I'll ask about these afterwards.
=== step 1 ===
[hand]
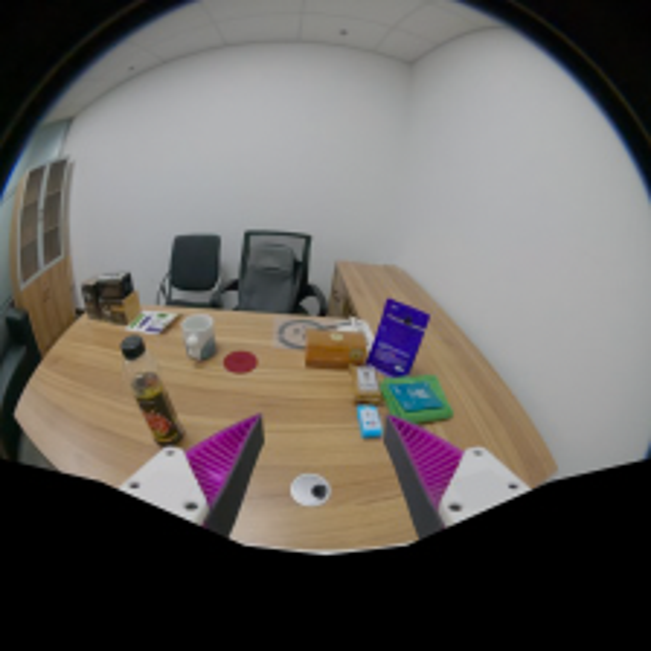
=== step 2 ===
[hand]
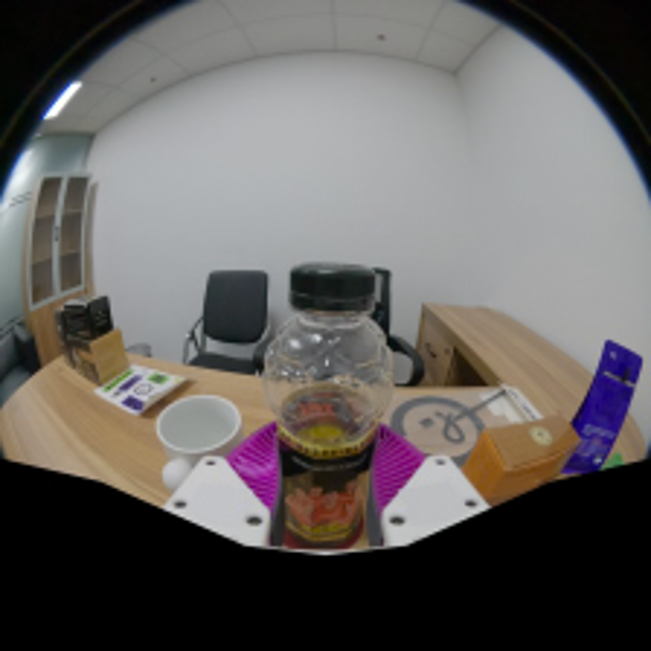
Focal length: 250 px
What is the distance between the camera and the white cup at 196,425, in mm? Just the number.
243
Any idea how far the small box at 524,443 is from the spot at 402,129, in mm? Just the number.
1716
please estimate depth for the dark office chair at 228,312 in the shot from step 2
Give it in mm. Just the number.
1298
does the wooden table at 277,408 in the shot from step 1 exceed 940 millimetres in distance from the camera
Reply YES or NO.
NO
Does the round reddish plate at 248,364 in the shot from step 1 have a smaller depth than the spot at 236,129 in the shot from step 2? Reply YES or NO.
YES
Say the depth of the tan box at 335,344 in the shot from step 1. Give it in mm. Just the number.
633
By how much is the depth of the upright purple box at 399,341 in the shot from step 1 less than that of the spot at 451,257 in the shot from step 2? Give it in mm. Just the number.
781
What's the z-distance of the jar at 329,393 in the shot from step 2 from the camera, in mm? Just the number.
97
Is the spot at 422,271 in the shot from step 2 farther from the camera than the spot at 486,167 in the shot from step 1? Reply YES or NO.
YES
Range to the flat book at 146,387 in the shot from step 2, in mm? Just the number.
373
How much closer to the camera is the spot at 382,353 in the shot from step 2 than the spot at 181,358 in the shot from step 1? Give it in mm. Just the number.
492
